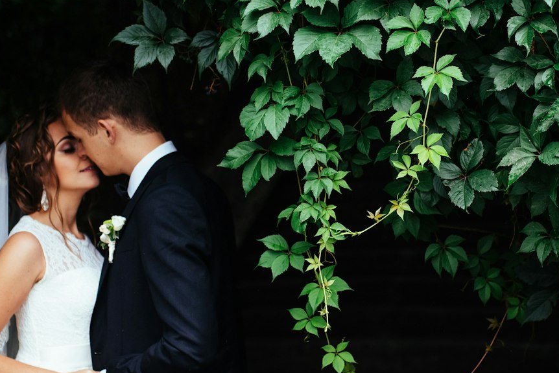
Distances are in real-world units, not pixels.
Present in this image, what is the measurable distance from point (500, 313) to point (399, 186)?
378cm

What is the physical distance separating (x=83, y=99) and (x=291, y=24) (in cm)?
77

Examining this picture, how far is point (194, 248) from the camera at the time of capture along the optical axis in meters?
2.72

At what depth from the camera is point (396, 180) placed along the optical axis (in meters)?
2.51

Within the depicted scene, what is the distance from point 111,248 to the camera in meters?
2.85

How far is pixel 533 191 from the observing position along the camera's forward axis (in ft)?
8.04

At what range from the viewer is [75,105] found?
291 centimetres

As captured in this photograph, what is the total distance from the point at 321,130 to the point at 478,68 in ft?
1.45

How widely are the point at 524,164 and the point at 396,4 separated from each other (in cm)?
52

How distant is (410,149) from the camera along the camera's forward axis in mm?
2506

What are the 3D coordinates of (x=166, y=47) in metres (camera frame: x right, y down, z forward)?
(-0.31, -0.39, 2.66)

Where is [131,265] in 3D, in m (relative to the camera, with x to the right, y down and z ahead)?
(-0.44, 0.24, 2.82)

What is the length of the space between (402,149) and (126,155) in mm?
874

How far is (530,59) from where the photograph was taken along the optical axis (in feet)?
7.73

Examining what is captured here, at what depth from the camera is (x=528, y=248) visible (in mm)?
2499

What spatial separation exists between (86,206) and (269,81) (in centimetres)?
205

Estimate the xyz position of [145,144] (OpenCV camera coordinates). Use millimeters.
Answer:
(-409, -129, 2914)

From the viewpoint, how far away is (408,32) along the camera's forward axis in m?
2.36
